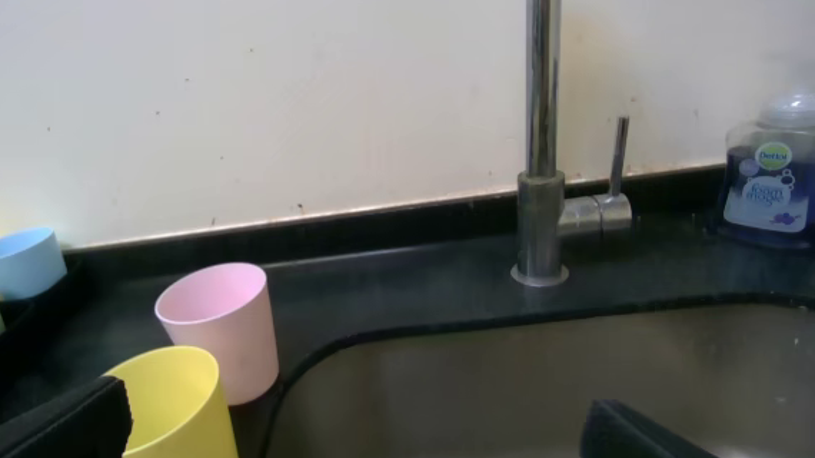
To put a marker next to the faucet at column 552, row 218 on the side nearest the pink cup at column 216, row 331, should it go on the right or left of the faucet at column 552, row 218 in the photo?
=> left
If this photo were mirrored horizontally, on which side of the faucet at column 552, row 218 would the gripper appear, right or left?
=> right
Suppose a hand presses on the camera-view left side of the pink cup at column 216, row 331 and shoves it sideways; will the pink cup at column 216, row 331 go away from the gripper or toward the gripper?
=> toward the gripper
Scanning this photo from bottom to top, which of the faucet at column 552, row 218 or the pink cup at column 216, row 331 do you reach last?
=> the faucet
